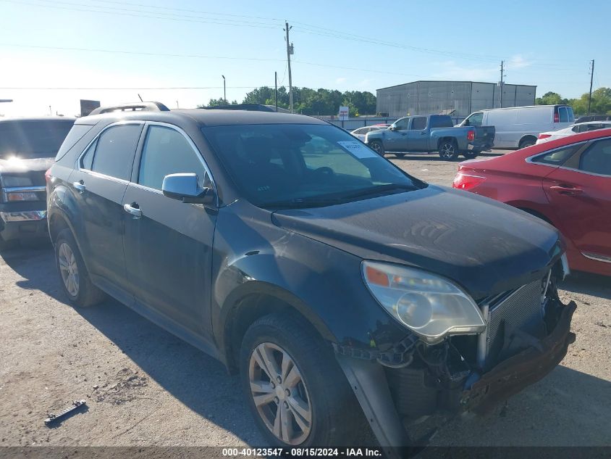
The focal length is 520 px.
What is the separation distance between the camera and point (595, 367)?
11.9ft

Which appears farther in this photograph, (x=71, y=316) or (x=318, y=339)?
(x=71, y=316)

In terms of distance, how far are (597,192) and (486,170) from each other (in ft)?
3.89

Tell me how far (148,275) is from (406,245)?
1.98 metres

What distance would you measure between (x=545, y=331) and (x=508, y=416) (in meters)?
0.61

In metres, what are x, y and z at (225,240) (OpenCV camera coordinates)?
(-0.46, 0.06, 2.98)

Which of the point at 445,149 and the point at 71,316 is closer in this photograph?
the point at 71,316

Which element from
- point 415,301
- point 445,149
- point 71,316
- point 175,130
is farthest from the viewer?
point 445,149

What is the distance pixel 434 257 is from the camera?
2.44 metres

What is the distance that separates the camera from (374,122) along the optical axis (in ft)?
191

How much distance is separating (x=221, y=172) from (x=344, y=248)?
43.1 inches

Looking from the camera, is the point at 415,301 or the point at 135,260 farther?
the point at 135,260

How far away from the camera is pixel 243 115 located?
3.94 meters

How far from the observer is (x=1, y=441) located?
303 cm

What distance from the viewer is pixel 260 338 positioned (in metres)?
2.72

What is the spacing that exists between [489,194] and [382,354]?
3.84 m

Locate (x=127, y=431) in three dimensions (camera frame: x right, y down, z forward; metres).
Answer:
(-1.06, 1.21, 3.08)

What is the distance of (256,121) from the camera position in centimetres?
387

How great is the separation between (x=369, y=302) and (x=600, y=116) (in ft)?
100

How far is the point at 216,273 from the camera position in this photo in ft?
9.82

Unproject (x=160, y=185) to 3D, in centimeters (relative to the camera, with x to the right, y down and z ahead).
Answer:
(-105, -31, 371)

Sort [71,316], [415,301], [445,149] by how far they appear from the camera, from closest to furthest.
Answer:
[415,301]
[71,316]
[445,149]

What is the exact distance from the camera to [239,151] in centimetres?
344
